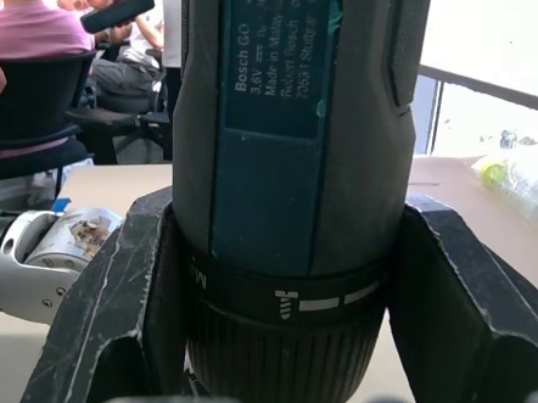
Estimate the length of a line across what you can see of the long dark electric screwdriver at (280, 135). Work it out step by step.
True span ≈ 3.5 cm
Endpoints: (174, 132), (412, 140)
Span in the image = √((412 - 174)² + (140 - 132)²) = 238 px
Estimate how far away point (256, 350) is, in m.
0.076
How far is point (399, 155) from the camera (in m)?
0.068
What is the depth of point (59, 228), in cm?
27.5
